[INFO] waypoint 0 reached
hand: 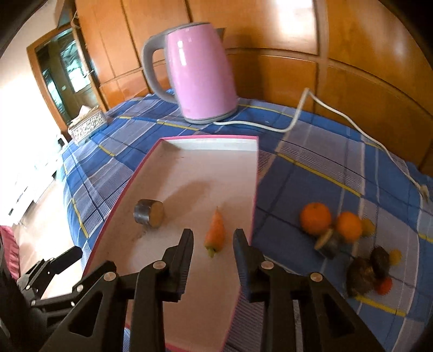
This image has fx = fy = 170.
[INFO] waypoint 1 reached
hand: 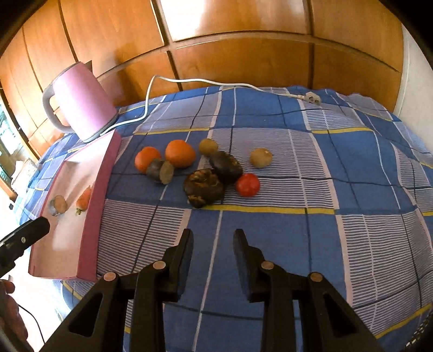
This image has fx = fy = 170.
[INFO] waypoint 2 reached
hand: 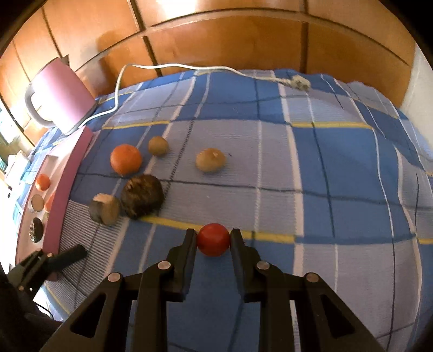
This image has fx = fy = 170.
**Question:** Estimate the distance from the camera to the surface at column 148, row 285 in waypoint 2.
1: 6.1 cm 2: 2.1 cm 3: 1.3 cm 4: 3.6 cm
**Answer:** 1

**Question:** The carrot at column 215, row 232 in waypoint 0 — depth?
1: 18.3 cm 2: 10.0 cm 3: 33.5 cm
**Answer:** 1

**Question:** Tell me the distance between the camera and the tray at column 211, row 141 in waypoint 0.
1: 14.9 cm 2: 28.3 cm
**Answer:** 2

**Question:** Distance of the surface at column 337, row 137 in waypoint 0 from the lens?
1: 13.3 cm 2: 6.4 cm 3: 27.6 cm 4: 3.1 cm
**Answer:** 3

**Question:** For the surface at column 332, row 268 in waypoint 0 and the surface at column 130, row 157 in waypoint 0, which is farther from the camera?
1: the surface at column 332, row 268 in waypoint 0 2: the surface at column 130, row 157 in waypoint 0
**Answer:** 2

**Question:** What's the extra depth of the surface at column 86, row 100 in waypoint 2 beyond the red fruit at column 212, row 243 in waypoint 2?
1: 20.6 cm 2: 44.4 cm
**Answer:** 1

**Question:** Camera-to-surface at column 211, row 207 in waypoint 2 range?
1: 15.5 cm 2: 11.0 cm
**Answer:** 1

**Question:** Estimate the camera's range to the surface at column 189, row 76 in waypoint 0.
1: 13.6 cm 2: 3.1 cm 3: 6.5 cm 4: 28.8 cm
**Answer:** 4

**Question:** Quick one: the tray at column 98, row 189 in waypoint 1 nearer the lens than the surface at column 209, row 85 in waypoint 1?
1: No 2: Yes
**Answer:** 2

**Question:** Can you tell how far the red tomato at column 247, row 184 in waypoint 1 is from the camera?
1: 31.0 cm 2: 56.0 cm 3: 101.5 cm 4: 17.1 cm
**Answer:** 4

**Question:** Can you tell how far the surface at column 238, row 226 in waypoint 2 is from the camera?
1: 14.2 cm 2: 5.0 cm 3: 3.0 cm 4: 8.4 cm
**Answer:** 1

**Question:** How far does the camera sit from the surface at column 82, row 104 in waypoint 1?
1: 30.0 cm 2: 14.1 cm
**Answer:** 1

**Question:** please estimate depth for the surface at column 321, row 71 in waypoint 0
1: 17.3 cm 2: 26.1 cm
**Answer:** 2

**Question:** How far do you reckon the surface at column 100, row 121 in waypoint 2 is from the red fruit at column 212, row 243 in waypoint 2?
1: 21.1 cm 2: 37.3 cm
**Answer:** 2

